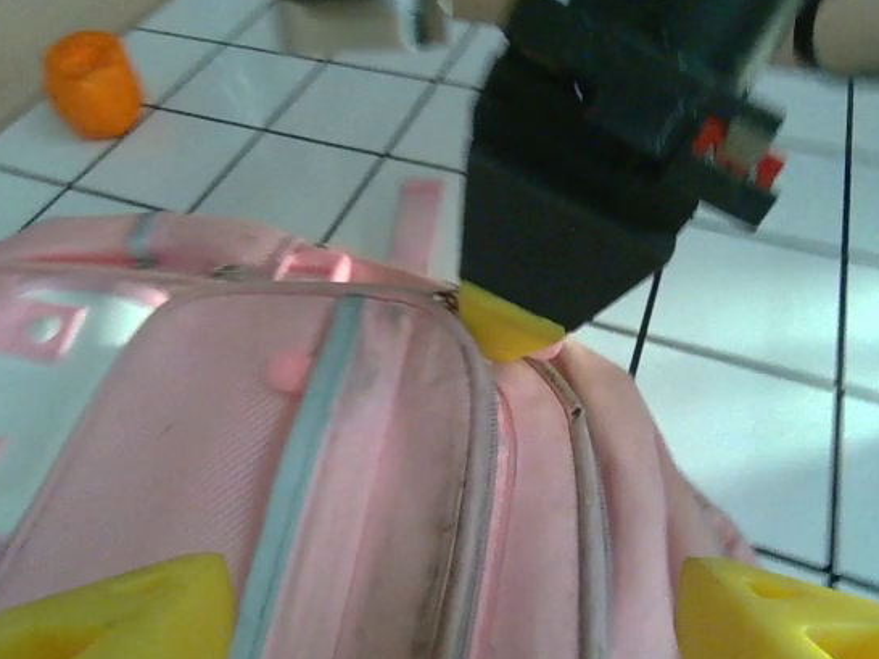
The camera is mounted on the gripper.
gripper to the bag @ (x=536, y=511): go left or go right? Answer in a sentence.
Answer:
To grasp the bag, the jaws have to slide right.
Given the gripper's current pointing direction, how far ahead of the fingertips is the bag? Answer in a sentence.
Answer:
Depth-wise, along the approach, the bag lies in front of the fingers by 3.0 inches.
